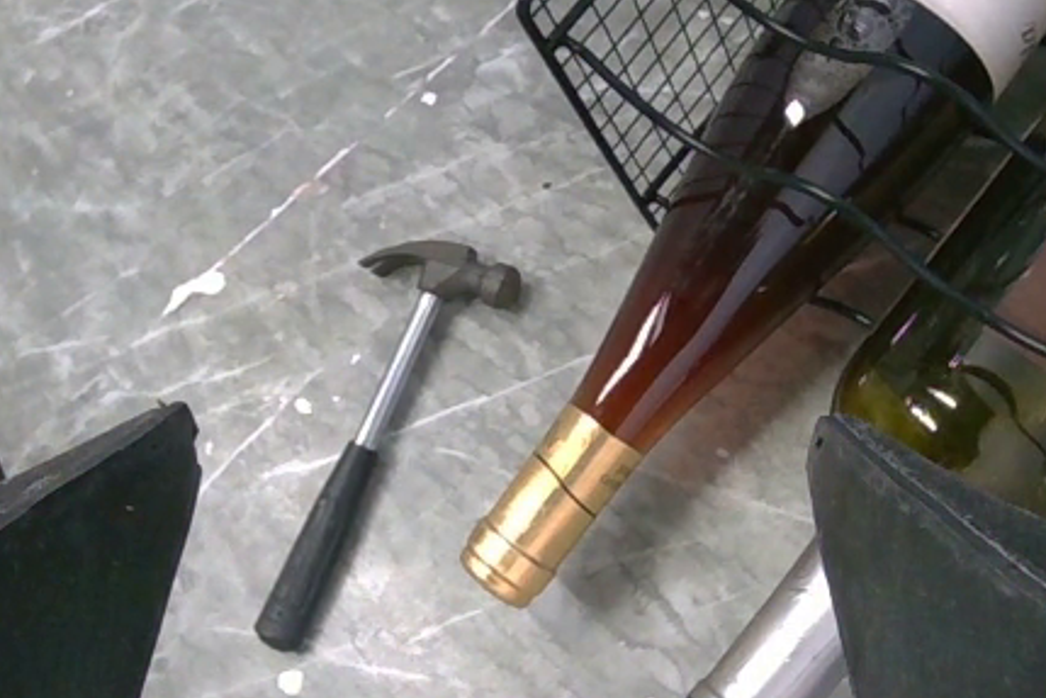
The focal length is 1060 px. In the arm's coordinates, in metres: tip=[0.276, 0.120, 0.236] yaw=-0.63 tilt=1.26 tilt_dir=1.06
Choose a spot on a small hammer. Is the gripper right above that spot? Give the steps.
Small hammer: at (456, 276)
Going straight down, the gripper lands at: (747, 595)
Gap right in the image ~ -0.102 m
Gap up in the image ~ 0.121 m
Image right, in the arm's axes = (cos(yaw), sin(yaw)) = (cos(-0.63), sin(-0.63)) = (0.808, -0.589)
Image up, in the arm's axes = (-sin(yaw), cos(yaw)) = (0.589, 0.808)
Move = gap right * image right + gap up * image up = -0.102 * (0.808, -0.589) + 0.121 * (0.589, 0.808) = (-0.011, 0.158) m
Goal = tip + move = (0.276, 0.120) + (-0.011, 0.158) = (0.265, 0.278) m
Distance to move = sqrt((-0.011)**2 + 0.158**2) = 0.158 m
Lined up (within 0.02 m)? 0.158 >= 0.02, so no
